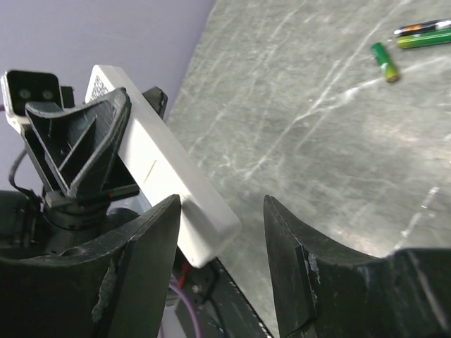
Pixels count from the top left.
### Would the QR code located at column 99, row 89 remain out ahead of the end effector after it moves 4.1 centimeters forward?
yes

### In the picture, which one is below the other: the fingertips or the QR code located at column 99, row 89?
the fingertips

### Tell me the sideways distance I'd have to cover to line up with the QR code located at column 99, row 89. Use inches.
left 3.3 inches

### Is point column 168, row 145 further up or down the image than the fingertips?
up

